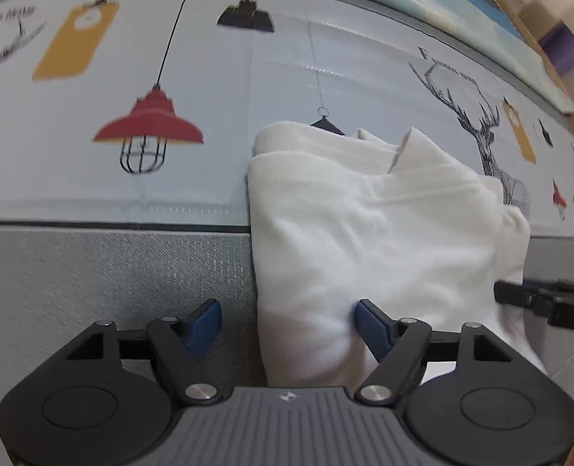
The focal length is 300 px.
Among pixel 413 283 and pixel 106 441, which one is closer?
pixel 106 441

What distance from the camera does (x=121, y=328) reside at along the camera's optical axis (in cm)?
14.6

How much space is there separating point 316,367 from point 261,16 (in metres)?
0.315

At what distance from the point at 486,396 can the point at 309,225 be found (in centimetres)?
11.4

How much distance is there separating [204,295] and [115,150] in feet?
0.373

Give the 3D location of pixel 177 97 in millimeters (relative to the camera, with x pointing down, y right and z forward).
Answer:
(-101, -82, 196)

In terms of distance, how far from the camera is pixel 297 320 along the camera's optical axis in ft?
0.446

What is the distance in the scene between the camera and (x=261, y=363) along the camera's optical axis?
6.50 inches

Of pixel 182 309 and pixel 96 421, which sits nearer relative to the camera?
pixel 96 421

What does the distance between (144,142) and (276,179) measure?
0.101 metres

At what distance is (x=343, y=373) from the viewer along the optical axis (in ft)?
0.446

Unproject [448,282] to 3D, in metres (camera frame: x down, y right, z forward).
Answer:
(0.032, 0.104, 0.170)

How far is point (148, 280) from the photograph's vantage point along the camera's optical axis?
15.9 cm

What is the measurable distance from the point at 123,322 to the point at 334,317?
0.118m

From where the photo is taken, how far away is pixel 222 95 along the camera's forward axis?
0.681 feet

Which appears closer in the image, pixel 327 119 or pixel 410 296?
pixel 410 296

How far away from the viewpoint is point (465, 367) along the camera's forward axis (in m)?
0.063

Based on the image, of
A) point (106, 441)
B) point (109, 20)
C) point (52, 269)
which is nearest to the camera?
point (106, 441)

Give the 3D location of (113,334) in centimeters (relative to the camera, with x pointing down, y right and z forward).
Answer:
(3.3, -5.7, 8.1)

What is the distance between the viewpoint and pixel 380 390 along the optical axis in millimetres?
61

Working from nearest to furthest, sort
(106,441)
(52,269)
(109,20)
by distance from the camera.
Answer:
(106,441) → (52,269) → (109,20)

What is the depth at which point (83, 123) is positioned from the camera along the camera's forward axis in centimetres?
16.8

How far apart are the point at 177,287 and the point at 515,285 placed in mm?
247
